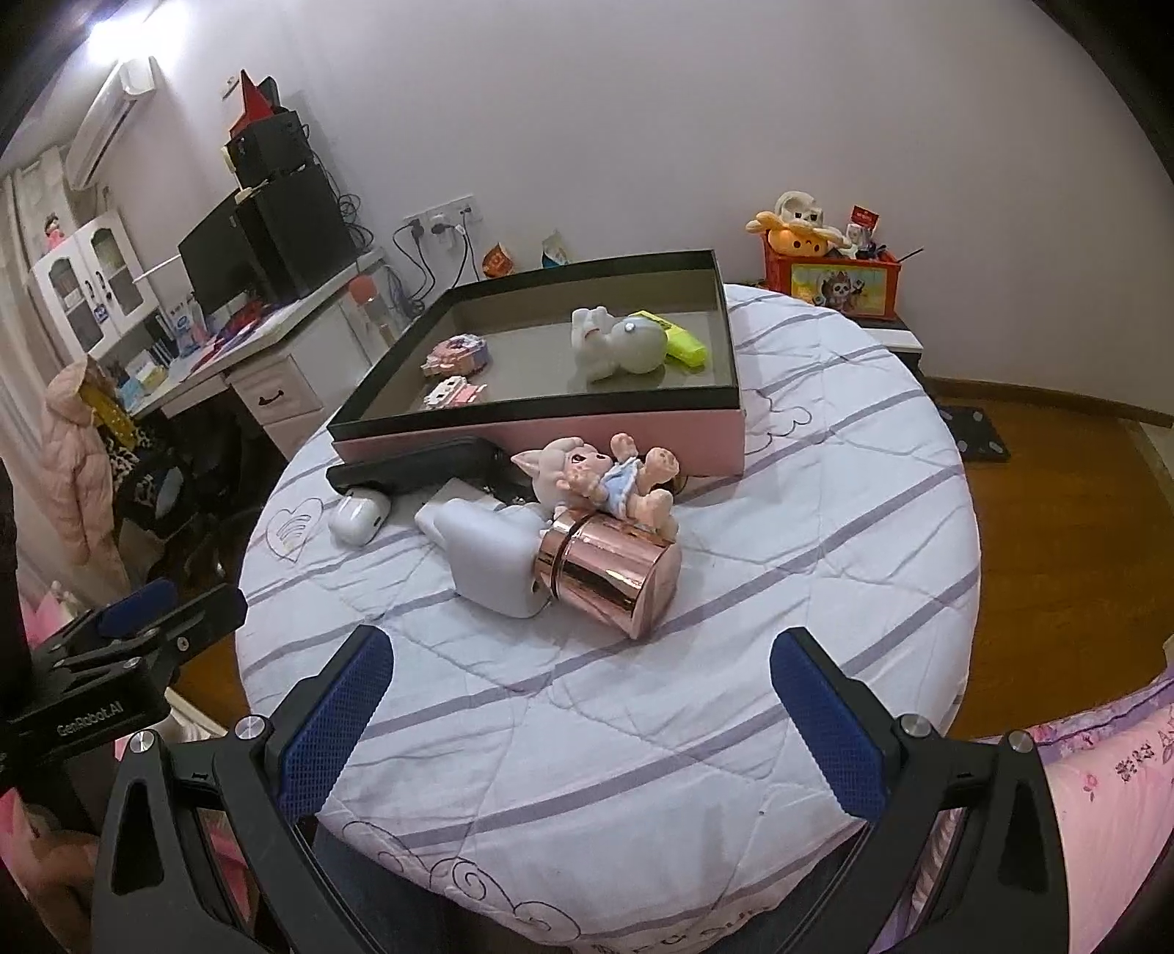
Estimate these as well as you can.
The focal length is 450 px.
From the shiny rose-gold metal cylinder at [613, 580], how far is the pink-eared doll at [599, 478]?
I'd say 5.0 centimeters.
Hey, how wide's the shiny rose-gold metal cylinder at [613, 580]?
Roughly 4.3 centimeters.
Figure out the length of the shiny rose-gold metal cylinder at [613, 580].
That's around 6.5 centimeters.
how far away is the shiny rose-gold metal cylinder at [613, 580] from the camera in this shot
18.3 centimeters, roughly.
